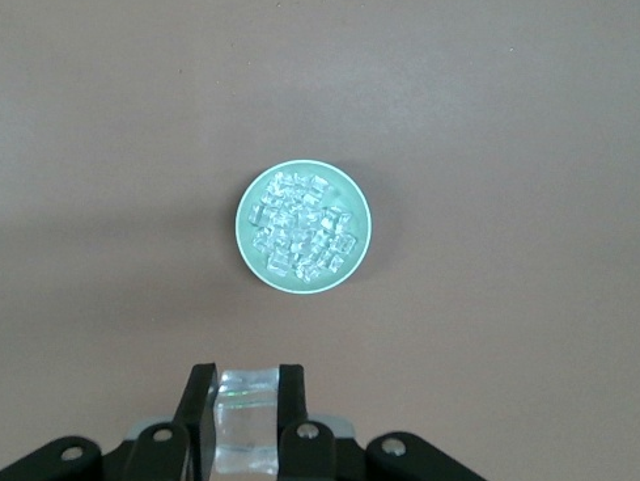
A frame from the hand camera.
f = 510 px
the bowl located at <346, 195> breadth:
13.7 cm.
